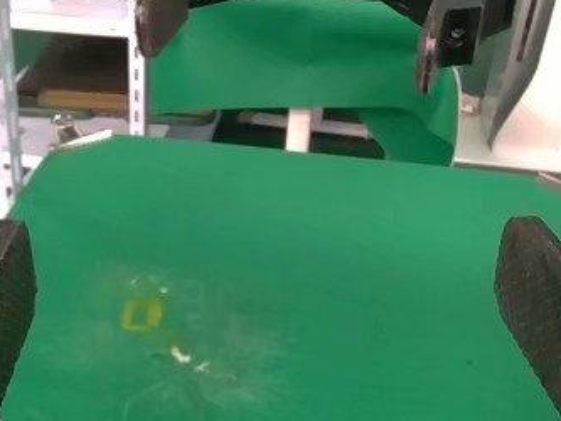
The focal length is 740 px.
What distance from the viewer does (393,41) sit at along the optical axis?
1315 mm

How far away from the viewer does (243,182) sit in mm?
735

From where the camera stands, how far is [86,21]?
1.307 metres

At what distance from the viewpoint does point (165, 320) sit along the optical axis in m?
0.561

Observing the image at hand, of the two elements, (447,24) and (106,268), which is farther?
(106,268)

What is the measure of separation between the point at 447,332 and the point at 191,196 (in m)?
0.266

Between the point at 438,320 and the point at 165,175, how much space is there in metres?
0.297

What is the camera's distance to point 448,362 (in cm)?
56.3

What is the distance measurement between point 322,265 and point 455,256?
0.413 ft

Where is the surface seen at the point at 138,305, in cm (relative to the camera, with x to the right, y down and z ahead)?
(-11.2, 7.5, 57.1)

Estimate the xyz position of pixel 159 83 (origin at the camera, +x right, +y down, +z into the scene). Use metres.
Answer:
(-0.235, -0.244, 1.387)

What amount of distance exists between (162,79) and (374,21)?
1.337ft

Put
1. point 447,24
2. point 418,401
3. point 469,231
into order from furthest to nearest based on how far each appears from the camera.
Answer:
1. point 469,231
2. point 418,401
3. point 447,24

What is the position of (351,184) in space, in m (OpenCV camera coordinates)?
(0.070, -0.027, 0.756)

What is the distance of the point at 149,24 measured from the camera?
264 millimetres

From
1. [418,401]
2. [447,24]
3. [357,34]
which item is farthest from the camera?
[357,34]

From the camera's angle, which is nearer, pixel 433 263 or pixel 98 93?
pixel 433 263

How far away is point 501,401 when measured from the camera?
53.8 cm

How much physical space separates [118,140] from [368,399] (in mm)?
398

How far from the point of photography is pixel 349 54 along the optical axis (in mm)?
1344

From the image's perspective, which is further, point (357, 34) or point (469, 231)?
point (357, 34)

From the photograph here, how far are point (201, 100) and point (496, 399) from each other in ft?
3.183

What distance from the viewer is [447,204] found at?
0.744m
